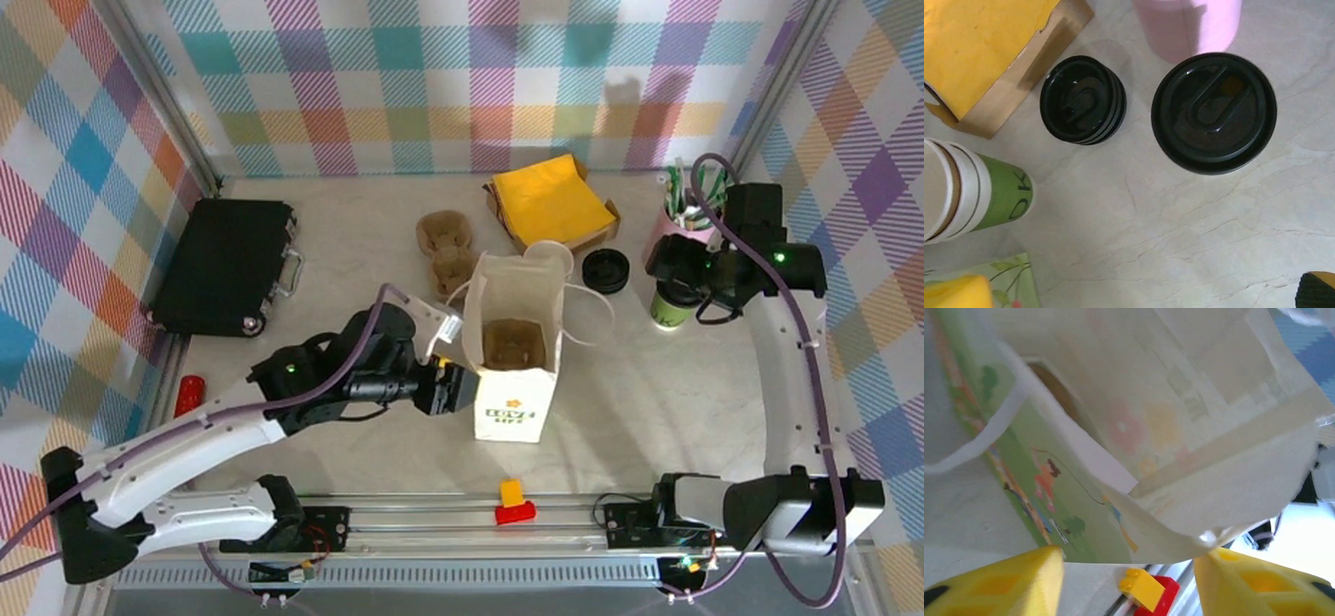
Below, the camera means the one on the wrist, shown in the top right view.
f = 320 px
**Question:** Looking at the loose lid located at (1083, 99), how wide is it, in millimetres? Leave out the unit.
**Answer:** 94

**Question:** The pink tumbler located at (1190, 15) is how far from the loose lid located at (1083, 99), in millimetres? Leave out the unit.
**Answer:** 142

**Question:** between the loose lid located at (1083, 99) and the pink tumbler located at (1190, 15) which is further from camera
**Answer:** loose lid

